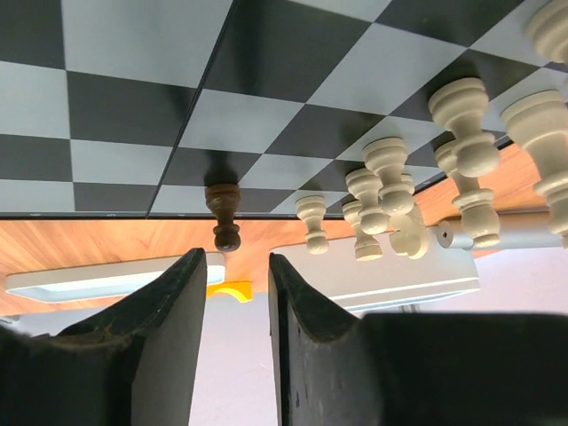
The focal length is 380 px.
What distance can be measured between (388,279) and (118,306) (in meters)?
0.297

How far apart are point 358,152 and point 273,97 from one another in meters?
0.056

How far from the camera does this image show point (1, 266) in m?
0.281

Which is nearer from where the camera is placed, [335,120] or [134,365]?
[134,365]

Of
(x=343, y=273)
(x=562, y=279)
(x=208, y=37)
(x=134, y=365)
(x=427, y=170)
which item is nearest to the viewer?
(x=134, y=365)

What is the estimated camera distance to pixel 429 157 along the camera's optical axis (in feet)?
0.552

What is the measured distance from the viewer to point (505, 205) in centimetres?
34.4

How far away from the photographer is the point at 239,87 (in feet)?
0.330

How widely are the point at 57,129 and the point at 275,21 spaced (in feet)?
0.225

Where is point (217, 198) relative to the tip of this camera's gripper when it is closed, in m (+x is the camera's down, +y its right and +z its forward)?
(-0.023, -0.009, 0.011)

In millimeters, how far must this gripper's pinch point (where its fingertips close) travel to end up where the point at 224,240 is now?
16

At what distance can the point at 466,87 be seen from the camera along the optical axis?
114 mm

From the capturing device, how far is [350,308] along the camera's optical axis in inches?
13.66

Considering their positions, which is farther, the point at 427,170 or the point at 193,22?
the point at 427,170

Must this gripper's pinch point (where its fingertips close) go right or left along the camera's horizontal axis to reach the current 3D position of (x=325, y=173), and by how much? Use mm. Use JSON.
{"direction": "right", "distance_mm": 36}

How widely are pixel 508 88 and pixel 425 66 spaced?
0.123 ft

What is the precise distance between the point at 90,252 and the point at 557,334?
0.992 ft

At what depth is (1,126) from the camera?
0.319 ft

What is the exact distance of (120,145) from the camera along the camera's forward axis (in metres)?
0.118

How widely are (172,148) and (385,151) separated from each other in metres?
0.076

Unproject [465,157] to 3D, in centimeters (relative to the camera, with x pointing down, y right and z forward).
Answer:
(-1.6, 5.2, 11.4)

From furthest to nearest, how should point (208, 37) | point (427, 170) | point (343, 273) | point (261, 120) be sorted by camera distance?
point (343, 273) > point (427, 170) > point (261, 120) > point (208, 37)

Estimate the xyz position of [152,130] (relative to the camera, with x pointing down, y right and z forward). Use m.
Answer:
(-0.025, -0.040, 0.112)

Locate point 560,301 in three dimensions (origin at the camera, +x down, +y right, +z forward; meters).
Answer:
(0.120, 0.373, 0.547)

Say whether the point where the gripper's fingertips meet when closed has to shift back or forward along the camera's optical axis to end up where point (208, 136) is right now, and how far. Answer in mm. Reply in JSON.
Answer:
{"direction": "back", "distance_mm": 27}

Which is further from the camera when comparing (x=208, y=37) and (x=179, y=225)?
(x=179, y=225)

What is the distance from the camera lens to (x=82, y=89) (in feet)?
0.295
